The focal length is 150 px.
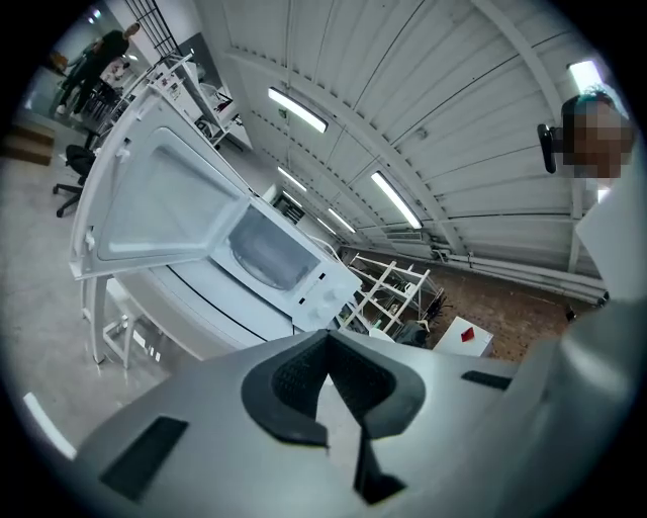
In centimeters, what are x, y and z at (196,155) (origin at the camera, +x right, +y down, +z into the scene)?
(-18.5, -14.8, 15.8)

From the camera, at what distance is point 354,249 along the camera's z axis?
469.6 cm

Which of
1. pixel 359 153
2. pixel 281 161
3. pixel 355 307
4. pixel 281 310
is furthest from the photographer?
pixel 281 161

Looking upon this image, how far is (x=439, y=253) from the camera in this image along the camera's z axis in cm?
256.2

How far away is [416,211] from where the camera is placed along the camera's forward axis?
2648mm

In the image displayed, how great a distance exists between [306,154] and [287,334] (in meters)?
4.110

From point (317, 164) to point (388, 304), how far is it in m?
3.653

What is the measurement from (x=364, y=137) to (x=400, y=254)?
3.078 m

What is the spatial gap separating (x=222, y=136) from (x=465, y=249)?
18.073ft

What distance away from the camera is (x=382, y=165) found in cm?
225.4

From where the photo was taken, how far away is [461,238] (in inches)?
87.07

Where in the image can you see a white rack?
(389,294)

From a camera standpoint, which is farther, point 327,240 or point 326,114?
point 327,240

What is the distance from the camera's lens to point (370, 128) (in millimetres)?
1704

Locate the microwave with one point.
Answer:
[272,253]

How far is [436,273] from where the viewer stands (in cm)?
274.5

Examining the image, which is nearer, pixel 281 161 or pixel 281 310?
pixel 281 310

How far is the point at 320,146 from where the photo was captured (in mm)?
2867

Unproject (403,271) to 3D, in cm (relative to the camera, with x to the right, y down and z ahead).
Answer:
(151.1, 27.8, 270.0)
